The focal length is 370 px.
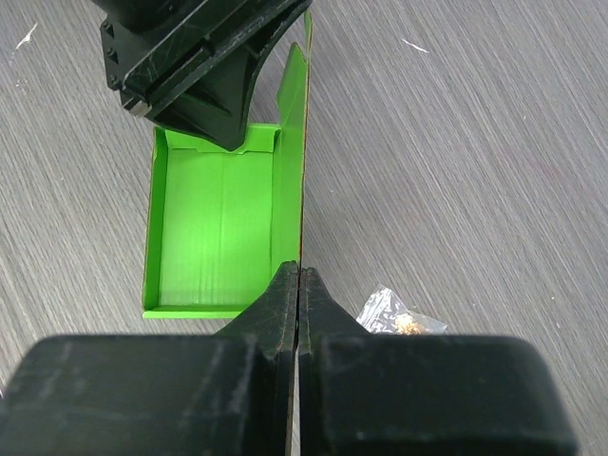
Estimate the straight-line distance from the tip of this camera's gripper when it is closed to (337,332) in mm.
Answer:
69

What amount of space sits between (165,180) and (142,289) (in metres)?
0.075

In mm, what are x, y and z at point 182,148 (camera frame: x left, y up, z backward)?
(84, 54, -256)

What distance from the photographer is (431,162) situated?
0.296m

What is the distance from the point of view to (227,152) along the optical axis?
0.856ft

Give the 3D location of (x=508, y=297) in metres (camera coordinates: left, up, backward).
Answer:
(-0.160, -0.055, -0.290)

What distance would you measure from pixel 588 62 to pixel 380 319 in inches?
11.96

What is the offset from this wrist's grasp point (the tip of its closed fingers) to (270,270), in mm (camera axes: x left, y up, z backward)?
(22, -12, -109)

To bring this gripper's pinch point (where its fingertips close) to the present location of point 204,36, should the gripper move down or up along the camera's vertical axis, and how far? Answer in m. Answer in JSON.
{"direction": "up", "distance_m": 0.098}

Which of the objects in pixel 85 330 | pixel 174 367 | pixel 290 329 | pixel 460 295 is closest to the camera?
pixel 174 367

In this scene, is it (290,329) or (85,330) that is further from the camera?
(85,330)

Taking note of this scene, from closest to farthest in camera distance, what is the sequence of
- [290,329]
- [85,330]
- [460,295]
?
[290,329] < [85,330] < [460,295]

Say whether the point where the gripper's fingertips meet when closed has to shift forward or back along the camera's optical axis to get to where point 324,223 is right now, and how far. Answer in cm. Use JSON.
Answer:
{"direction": "forward", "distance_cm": 12.6}

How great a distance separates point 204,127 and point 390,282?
16.9 centimetres

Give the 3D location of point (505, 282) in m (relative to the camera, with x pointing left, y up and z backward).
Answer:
(-0.158, -0.043, -0.292)

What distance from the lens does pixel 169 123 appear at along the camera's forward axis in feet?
0.658

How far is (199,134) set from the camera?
0.732ft

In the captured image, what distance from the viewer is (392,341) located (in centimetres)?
3.5

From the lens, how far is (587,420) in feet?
0.941

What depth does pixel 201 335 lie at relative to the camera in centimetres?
3.5

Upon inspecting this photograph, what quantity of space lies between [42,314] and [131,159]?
0.383 feet

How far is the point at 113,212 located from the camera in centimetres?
25.2

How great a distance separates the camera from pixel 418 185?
0.291 metres

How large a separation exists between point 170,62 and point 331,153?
0.488 feet

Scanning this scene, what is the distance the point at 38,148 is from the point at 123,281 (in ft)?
0.354

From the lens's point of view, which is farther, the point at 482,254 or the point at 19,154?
the point at 482,254

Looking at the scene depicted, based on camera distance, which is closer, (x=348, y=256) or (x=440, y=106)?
(x=348, y=256)
